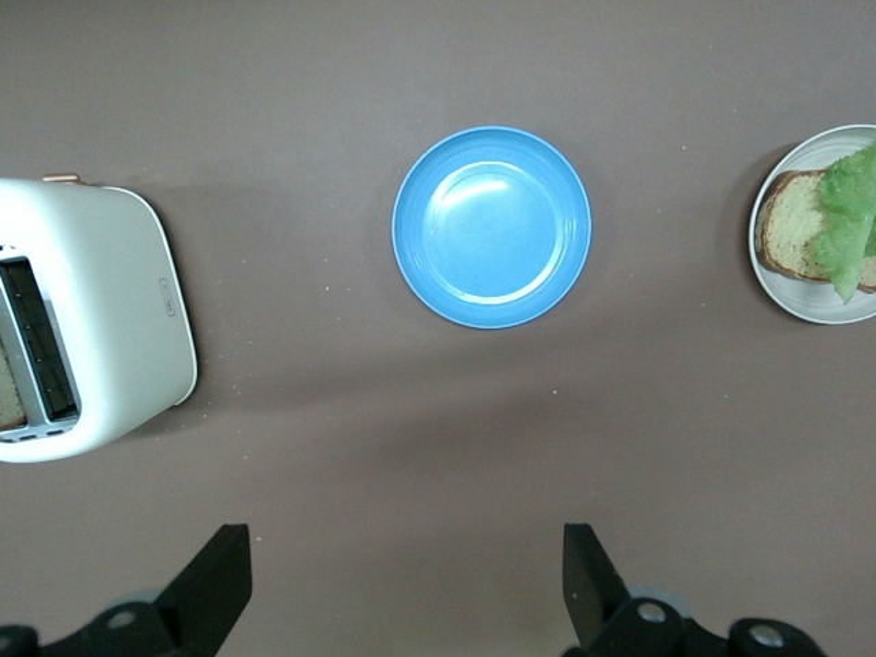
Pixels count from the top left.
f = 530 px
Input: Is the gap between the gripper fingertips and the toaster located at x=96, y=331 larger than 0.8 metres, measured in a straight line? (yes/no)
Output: no
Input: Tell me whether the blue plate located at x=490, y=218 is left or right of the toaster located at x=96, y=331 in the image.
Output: right
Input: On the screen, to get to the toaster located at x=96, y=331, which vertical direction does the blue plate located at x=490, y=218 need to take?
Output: down
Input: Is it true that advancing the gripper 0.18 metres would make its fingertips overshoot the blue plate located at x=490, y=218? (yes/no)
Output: no
